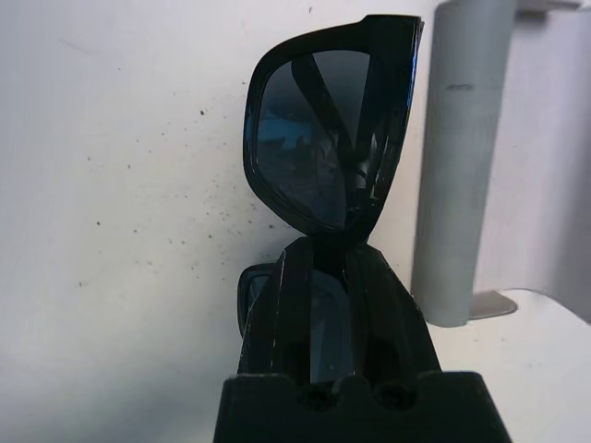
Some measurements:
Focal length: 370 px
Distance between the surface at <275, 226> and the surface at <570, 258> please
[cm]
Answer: 16.3 centimetres
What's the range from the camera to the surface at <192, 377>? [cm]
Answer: 20.2 centimetres
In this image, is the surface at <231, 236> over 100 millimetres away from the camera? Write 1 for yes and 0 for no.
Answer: 1
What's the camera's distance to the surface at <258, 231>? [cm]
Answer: 17.9 centimetres
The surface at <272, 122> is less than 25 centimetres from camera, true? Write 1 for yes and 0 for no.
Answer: 1
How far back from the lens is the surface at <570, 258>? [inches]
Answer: 7.9 inches
